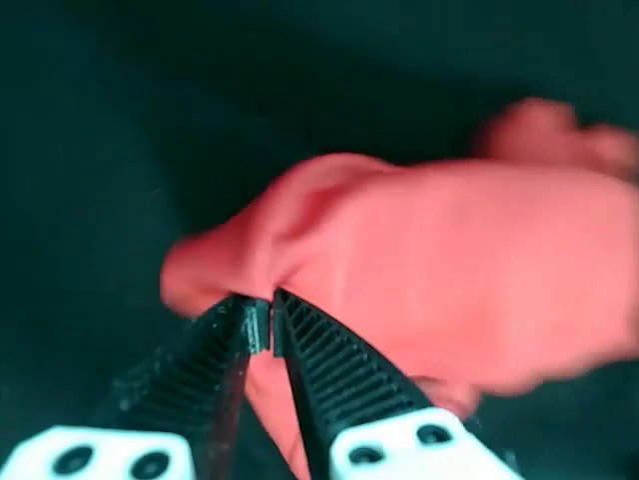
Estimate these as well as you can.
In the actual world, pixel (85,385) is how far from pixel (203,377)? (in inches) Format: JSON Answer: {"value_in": 7.4}
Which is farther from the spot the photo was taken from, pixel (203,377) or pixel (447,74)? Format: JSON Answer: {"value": "pixel (447,74)"}
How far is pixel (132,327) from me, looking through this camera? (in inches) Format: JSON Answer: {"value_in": 9.4}
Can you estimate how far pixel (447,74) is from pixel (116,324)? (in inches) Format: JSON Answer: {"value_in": 8.3}
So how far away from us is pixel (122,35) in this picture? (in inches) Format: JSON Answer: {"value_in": 8.7}
